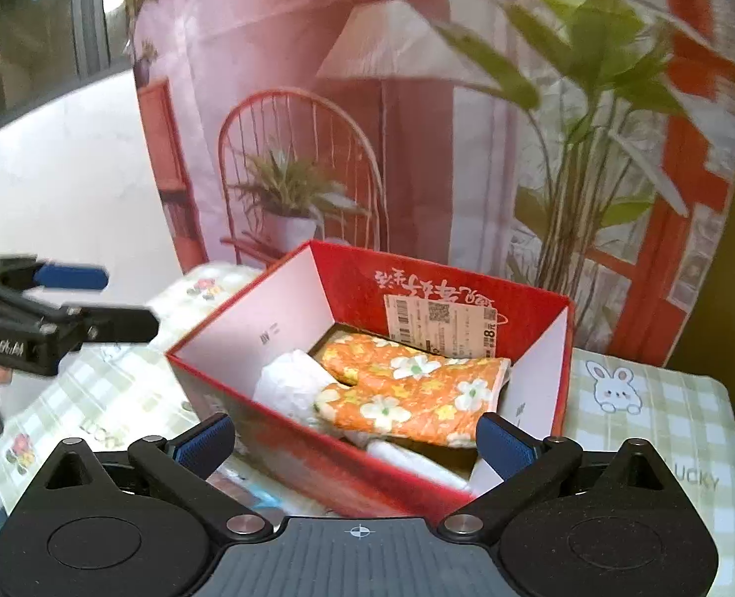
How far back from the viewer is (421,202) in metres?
0.558

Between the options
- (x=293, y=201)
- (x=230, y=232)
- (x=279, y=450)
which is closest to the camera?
(x=279, y=450)

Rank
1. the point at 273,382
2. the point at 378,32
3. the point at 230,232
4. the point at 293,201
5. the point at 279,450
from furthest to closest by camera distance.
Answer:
the point at 230,232 → the point at 293,201 → the point at 378,32 → the point at 273,382 → the point at 279,450

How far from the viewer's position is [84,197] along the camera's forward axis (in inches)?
34.87

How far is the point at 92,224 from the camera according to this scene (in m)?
0.931

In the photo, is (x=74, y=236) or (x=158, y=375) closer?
(x=158, y=375)

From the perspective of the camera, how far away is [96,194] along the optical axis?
0.910m

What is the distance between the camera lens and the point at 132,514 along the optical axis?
47 mm

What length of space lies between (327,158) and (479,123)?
0.884ft

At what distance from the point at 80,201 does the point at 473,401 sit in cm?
121.2

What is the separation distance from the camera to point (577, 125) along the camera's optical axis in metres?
0.370

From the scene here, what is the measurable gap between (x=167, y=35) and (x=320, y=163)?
544 millimetres

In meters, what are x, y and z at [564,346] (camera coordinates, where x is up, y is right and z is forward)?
(-0.038, 0.167, 0.280)

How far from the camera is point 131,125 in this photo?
35.30 inches

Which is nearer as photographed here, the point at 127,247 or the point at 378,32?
the point at 378,32

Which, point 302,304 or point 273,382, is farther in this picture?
point 302,304

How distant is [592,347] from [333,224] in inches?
19.39

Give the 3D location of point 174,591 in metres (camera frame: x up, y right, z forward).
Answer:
(-0.039, -0.026, 0.033)

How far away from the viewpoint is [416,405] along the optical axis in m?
0.328

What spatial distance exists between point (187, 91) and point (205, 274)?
44.1cm

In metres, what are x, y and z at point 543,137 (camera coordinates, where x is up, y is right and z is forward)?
(0.209, 0.224, 0.405)

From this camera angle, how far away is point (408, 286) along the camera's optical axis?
1.338 feet

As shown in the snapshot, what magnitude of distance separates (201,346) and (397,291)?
219 mm
